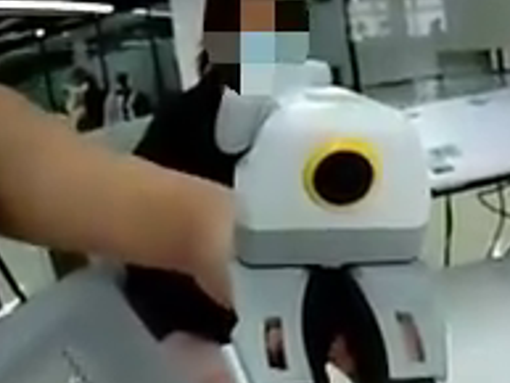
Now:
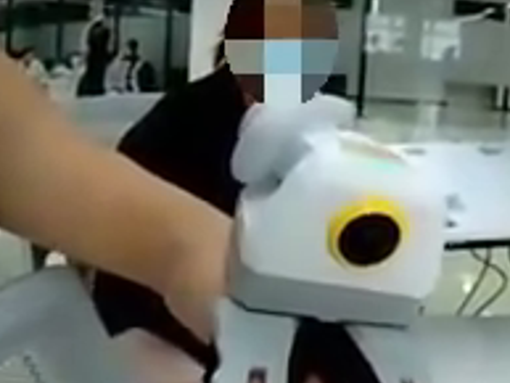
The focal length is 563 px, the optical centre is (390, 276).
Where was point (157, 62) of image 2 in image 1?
[149, 90]
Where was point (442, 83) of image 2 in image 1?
[434, 56]
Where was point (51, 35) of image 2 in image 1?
[41, 84]
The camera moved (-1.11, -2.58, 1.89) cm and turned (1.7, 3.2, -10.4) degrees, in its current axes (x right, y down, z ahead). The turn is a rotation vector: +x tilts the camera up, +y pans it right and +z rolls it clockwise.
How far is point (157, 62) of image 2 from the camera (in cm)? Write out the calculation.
In image 1: (149, 90)
Lens distortion: too large to triangulate
Depth ≈ 521.2 cm
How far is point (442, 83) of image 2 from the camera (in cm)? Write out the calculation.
In image 1: (434, 56)
Lens distortion: too large to triangulate
Depth ≈ 540.2 cm
